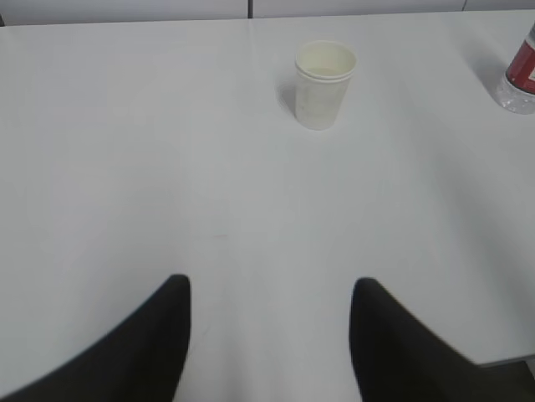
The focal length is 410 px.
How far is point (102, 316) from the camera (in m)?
0.34
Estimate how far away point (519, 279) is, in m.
0.38
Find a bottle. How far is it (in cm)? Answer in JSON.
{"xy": [515, 92], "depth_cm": 53.1}
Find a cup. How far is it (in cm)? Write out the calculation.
Location: (326, 63)
Opposite edges: (325, 40), (325, 128)
Span in the image = 128 - 40 = 88 px
Physical span ≈ 10.2 cm
Distance = focal length · physical span / span in the image = 410 · 10.2 / 88 = 47.5 cm
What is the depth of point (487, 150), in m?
0.49
